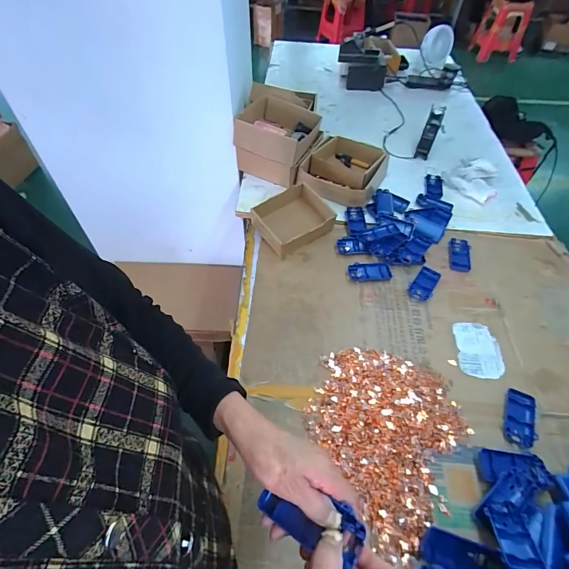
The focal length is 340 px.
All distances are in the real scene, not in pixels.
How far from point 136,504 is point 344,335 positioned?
19.92 inches

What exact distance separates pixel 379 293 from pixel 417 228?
0.700ft

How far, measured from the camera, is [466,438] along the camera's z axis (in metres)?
0.561

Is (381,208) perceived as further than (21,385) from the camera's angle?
Yes

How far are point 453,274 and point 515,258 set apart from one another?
169 mm

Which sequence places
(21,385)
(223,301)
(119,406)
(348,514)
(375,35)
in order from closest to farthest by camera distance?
(21,385) < (119,406) < (348,514) < (223,301) < (375,35)

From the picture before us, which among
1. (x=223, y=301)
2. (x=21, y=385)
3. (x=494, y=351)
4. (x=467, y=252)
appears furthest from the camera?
(x=223, y=301)

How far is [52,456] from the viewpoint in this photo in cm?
18.2

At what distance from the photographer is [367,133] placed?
115.5cm

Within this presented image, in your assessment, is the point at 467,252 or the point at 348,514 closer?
the point at 348,514

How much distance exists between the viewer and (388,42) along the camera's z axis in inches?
56.07

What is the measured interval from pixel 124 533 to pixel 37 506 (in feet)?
0.197

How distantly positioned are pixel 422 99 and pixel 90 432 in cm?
146.3

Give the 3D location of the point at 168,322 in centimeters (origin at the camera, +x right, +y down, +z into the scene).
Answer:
(-13.7, 4.5, 40.7)

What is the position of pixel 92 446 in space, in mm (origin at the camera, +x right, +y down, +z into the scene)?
(-116, 99, 209)

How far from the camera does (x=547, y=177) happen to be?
2.017 metres

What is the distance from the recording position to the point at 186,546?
0.256 metres

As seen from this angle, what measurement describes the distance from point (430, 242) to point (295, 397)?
49.1 cm

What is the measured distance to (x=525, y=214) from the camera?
93.2cm

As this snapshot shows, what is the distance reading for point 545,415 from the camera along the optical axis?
0.591 metres

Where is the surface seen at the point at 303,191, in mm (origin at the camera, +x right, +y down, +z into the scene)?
(48, -228, 848)

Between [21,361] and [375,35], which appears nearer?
[21,361]

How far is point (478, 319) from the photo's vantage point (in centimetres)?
71.4
